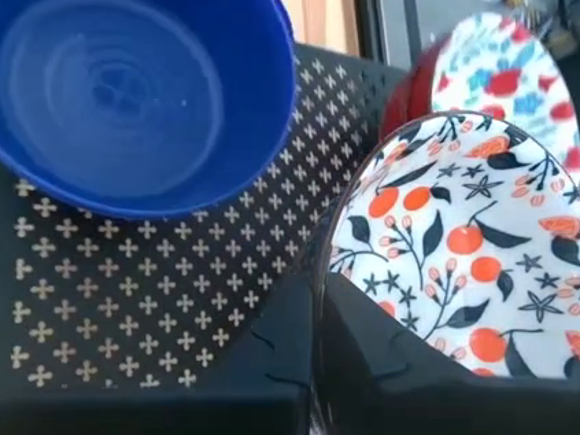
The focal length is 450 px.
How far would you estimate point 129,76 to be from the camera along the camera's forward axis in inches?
7.52

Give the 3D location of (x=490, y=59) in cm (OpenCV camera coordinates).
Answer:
(10.7, -8.5, 24.3)

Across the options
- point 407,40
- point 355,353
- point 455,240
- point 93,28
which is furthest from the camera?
point 407,40

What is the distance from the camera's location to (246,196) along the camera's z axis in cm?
21.8

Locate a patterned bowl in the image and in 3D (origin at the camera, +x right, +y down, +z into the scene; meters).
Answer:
(480, 247), at (0.070, 0.011, 0.167)

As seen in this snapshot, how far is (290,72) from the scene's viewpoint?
180 millimetres

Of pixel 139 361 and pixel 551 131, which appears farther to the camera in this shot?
pixel 551 131

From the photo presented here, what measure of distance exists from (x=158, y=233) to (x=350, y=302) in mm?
125

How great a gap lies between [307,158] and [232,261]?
0.072 m

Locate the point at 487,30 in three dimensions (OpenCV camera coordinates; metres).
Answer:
(0.102, -0.096, 0.233)

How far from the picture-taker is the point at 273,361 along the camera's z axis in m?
0.064

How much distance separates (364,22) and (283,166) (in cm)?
30.2

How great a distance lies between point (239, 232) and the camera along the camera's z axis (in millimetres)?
213

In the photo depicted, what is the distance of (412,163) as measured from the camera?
146 mm

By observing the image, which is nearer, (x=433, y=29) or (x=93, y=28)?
(x=93, y=28)

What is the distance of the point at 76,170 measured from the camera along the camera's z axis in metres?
0.173

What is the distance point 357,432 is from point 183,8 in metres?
0.185

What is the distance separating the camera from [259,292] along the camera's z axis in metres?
0.213
